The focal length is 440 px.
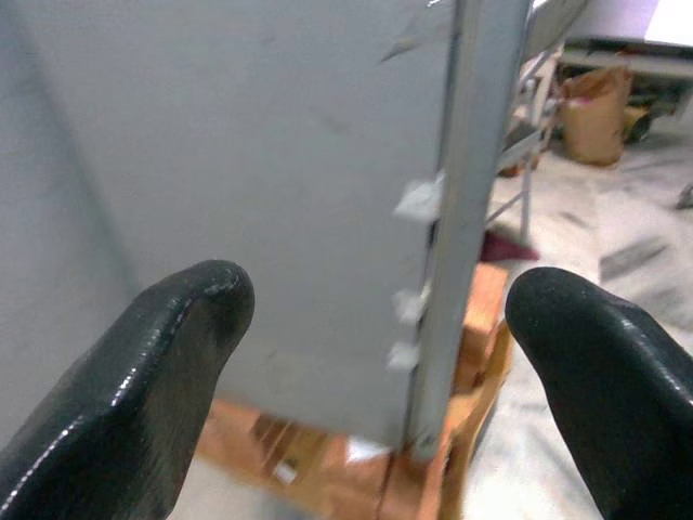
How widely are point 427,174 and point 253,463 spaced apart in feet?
2.23

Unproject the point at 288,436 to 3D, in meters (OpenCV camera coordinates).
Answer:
(-0.117, 0.345, 0.861)

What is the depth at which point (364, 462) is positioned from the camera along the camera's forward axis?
669mm

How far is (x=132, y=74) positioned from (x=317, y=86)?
7.01 inches

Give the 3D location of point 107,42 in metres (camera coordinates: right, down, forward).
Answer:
(-0.205, -0.185, 0.372)

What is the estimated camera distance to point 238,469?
2.768ft

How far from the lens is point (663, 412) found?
6.1cm

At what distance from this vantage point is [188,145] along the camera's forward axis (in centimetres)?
41.2

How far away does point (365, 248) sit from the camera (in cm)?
41.1

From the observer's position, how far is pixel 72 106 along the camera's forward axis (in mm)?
434

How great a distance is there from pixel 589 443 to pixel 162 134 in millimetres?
430

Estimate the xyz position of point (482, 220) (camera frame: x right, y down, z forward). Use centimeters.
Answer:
(11.1, -3.3, 36.4)

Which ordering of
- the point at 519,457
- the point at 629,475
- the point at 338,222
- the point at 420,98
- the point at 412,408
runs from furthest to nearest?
the point at 519,457 → the point at 412,408 → the point at 338,222 → the point at 420,98 → the point at 629,475

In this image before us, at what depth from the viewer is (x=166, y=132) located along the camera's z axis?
411mm

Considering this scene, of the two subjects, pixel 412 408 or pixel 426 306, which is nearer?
pixel 426 306

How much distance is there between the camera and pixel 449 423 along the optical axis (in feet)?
2.97

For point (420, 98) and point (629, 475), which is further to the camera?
point (420, 98)

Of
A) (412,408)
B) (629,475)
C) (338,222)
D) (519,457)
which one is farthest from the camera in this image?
(519,457)

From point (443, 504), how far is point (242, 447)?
0.37m

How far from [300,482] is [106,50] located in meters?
0.73

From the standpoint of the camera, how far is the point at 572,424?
82 millimetres

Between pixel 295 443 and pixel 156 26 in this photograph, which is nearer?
pixel 156 26

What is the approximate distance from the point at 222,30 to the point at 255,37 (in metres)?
0.03
